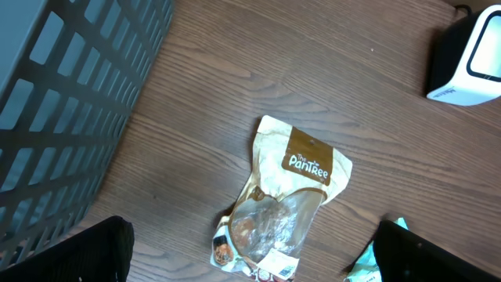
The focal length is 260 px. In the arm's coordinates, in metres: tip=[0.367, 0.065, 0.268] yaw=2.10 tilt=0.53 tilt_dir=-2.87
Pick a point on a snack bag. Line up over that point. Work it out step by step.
Snack bag: pixel (301, 169)
Spot straight below the gripper: (221, 175)
Offset right in the image ~ 0.102 m
Offset up in the image ~ 0.011 m
Image right, in the arm's axes = (cos(yaw), sin(yaw)) = (cos(2.10), sin(2.10)) = (-0.505, 0.863)
Image up, in the arm's axes = (-sin(yaw), cos(yaw)) = (-0.863, -0.505)
Move = offset right * image right + offset up * image up = 0.102 * (-0.505, 0.863) + 0.011 * (-0.863, -0.505) = (-0.061, 0.082) m
Goal = tip + move = (0.367, 0.065) + (-0.061, 0.082) = (0.306, 0.147) m
Length of the move = sqrt((-0.061)**2 + 0.082**2) = 0.102 m
Lined up before moving (within 0.02 m)? 0.102 >= 0.02, so no
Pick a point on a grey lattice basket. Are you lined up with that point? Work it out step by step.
Grey lattice basket: pixel (81, 46)
Spot straight below the gripper: (221, 175)
Offset right in the image ~ -0.100 m
Offset up in the image ~ 0.098 m
Image right, in the arm's axes = (cos(yaw), sin(yaw)) = (cos(2.10), sin(2.10)) = (-0.505, 0.863)
Image up, in the arm's axes = (-sin(yaw), cos(yaw)) = (-0.863, -0.505)
Move = offset right * image right + offset up * image up = -0.100 * (-0.505, 0.863) + 0.098 * (-0.863, -0.505) = (-0.034, -0.136) m
Goal = tip + move = (0.367, 0.065) + (-0.034, -0.136) = (0.333, -0.071) m
Length of the move = sqrt((-0.034)**2 + (-0.136)**2) = 0.140 m
Lined up (within 0.02 m)? 0.140 >= 0.02, so no
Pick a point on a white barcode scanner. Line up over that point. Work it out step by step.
White barcode scanner: pixel (465, 74)
Spot straight below the gripper: (221, 175)
Offset right in the image ~ 0.334 m
Offset up in the image ~ 0.145 m
Image right, in the arm's axes = (cos(yaw), sin(yaw)) = (cos(2.10), sin(2.10)) = (-0.505, 0.863)
Image up, in the arm's axes = (-sin(yaw), cos(yaw)) = (-0.863, -0.505)
Move = offset right * image right + offset up * image up = 0.334 * (-0.505, 0.863) + 0.145 * (-0.863, -0.505) = (-0.294, 0.215) m
Goal = tip + move = (0.367, 0.065) + (-0.294, 0.215) = (0.073, 0.280) m
Length of the move = sqrt((-0.294)**2 + 0.215**2) = 0.364 m
Lined up before moving (within 0.02 m)? 0.364 >= 0.02, so no
